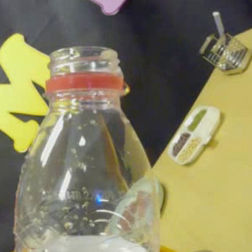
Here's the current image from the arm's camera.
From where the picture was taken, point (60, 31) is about 0.857 metres away.
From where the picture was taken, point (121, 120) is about 0.102 metres away.
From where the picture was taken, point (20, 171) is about 0.815 metres away.
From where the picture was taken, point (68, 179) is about 0.089 metres away.
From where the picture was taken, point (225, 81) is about 0.750 metres away.
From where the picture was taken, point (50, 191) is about 0.089 metres away.
